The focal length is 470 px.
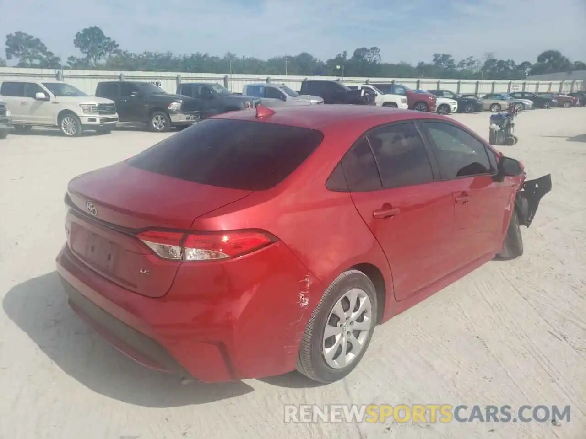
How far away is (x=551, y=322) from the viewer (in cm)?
371

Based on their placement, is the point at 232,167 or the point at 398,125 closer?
the point at 232,167

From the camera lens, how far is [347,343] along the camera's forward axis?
2973mm

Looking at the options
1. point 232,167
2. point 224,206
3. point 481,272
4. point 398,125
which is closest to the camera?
point 224,206

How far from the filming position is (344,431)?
8.55 ft

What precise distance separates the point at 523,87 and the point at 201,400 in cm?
6332

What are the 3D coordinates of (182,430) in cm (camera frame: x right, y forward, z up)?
(-60, 257, -115)

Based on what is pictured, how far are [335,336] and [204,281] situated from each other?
39.1 inches

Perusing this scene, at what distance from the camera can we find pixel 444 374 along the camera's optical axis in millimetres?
3055

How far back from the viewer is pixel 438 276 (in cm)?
367

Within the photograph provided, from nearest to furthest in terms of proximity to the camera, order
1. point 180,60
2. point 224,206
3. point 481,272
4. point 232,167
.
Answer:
point 224,206
point 232,167
point 481,272
point 180,60

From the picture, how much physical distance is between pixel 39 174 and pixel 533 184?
26.9 ft

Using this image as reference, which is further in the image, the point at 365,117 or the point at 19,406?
the point at 365,117

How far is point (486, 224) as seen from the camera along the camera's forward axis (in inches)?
163

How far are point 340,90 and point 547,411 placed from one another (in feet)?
70.2

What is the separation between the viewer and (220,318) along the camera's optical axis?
2332 millimetres

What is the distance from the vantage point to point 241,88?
3466cm

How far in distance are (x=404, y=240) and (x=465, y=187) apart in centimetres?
93

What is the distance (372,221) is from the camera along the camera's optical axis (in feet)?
9.60

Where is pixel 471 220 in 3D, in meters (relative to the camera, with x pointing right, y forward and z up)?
(1.46, 3.89, -0.01)

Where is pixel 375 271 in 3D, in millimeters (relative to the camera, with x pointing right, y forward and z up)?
(531, 3053, -337)

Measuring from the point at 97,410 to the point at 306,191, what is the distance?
1719mm
